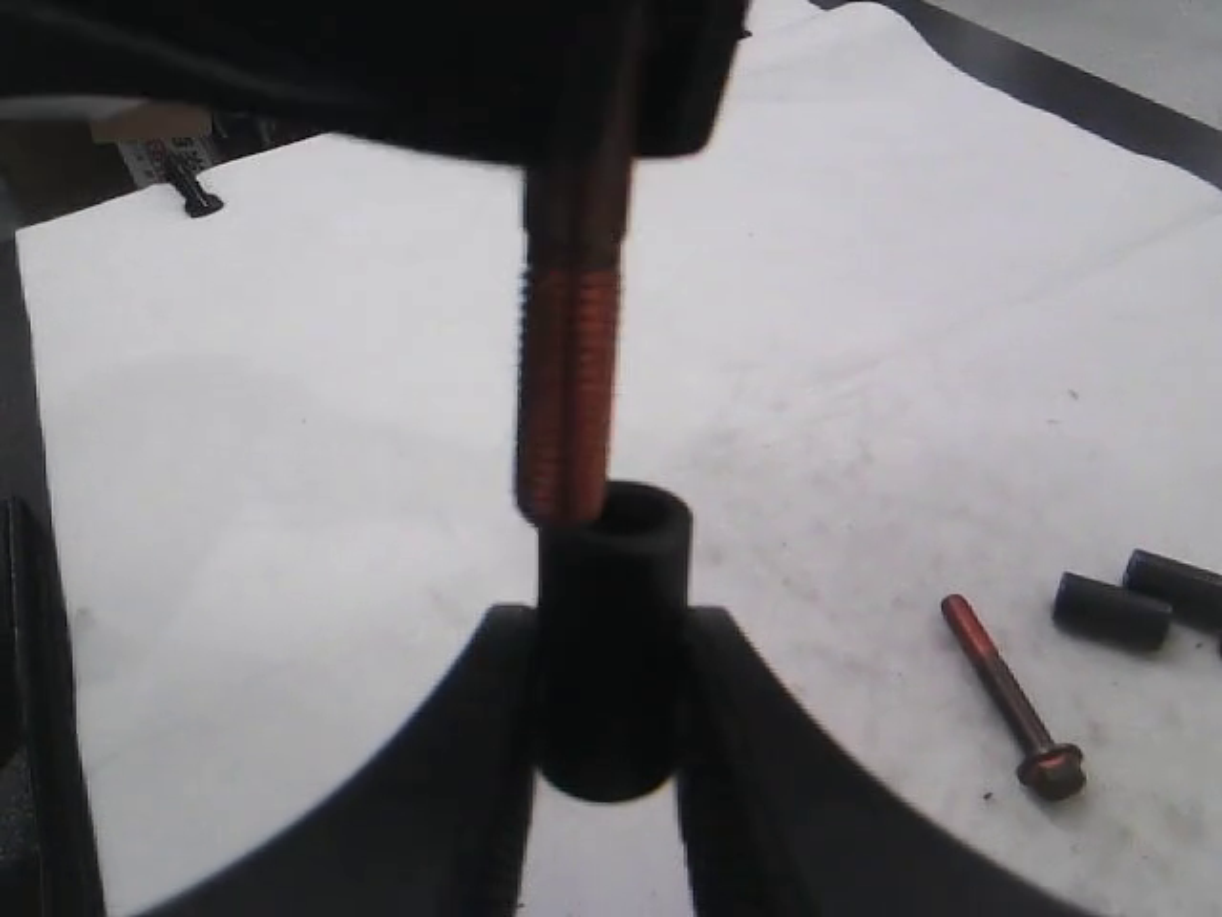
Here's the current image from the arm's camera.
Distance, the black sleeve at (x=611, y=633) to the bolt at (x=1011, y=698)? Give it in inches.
Roughly 10 inches.
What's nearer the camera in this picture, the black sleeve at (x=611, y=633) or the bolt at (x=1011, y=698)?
The black sleeve.
